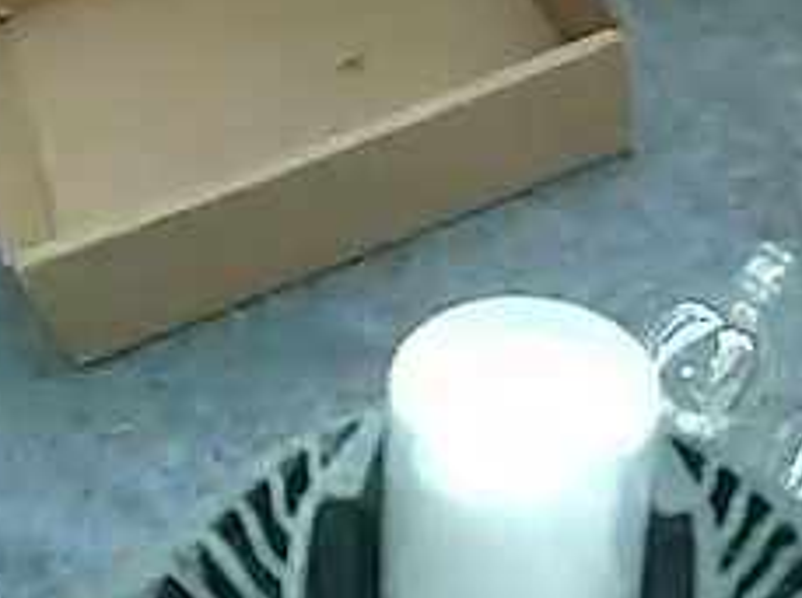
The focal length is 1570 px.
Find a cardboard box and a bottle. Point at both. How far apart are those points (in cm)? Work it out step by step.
Cardboard box: at (292, 29), depth ≈ 44.9 cm
Bottle: at (705, 347), depth ≈ 36.3 cm
Offset across the image ≈ 13.8 cm
Depth offset = 44.9 - 36.3 = 8.6 cm
Total distance = sqrt(offset across the image^2 + depth offset^2) = sqrt(13.8^2 + 8.6^2) = 16.3 cm
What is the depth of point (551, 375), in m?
0.12
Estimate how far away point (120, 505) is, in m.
0.35
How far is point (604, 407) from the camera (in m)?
0.12
